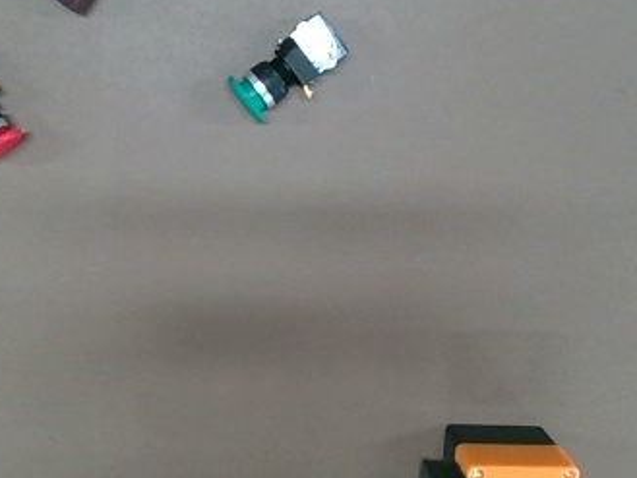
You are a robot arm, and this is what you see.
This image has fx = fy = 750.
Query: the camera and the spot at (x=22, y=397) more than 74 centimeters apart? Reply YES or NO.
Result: NO.
